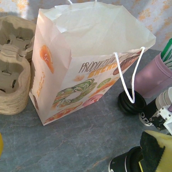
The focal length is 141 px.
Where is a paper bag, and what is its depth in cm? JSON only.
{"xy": [77, 71], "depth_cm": 20.5}
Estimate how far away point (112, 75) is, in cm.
30.7
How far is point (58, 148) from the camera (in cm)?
37.2
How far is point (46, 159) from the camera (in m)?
0.351
